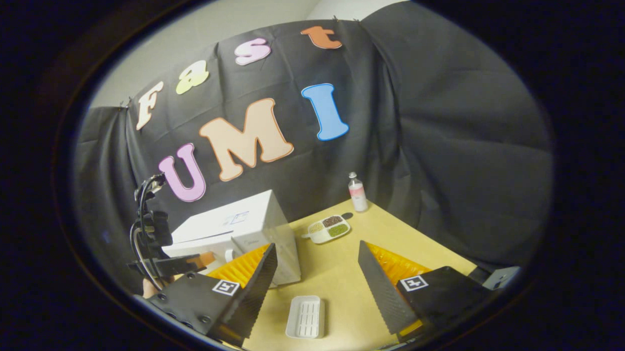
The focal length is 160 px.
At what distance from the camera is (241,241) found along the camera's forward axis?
297mm

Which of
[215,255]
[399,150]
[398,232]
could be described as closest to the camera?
[215,255]

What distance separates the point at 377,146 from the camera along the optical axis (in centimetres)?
79.4

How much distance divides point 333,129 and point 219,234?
65.2cm

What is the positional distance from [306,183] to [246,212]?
1.257 ft

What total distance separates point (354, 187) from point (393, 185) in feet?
1.300

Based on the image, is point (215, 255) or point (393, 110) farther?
point (393, 110)

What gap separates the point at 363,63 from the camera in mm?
631

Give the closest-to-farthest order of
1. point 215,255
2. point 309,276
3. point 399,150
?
point 215,255
point 309,276
point 399,150

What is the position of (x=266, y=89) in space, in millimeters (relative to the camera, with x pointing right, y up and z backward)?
(-207, 444, -613)

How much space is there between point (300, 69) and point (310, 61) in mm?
83

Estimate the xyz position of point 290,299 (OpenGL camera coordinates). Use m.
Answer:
(-0.060, -0.379, -0.308)

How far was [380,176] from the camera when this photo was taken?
0.835 metres

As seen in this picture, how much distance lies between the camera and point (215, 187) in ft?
2.203

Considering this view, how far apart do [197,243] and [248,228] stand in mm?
165

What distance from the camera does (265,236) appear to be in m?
0.307

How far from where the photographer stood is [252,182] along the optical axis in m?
0.703

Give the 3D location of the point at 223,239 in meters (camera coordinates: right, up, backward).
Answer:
(-0.200, -0.161, -0.294)

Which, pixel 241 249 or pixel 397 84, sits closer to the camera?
pixel 241 249

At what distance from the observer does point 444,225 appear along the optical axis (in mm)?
656

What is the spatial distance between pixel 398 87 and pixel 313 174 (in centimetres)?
70.0

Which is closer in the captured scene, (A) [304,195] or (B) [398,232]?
(B) [398,232]

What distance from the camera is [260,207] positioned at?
428 millimetres
